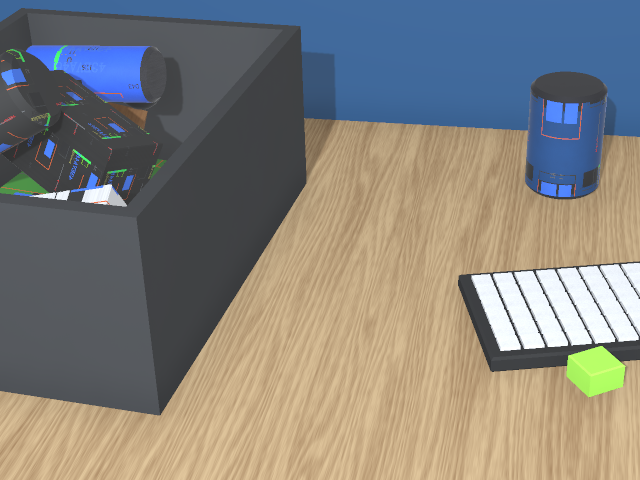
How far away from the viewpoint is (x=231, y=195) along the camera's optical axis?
997 mm

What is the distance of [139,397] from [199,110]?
1.320 feet

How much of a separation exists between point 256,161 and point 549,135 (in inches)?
11.65

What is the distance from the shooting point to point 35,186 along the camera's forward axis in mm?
1103

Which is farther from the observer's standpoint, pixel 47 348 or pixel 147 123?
pixel 147 123

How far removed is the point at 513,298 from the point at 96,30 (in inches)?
20.02

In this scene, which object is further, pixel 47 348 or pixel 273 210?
pixel 273 210

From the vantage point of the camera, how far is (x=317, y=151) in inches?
50.88

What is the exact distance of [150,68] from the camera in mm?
1100

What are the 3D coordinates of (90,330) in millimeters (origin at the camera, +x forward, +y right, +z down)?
(869, -169, 67)

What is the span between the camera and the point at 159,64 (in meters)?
1.119

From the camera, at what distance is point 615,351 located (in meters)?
0.927

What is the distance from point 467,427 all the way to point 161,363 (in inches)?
9.14

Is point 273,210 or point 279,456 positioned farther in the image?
point 273,210

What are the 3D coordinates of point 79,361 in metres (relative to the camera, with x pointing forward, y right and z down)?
(0.887, -0.181, 0.091)

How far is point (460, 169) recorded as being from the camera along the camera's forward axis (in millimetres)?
1243

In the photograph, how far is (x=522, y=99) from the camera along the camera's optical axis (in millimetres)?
1307
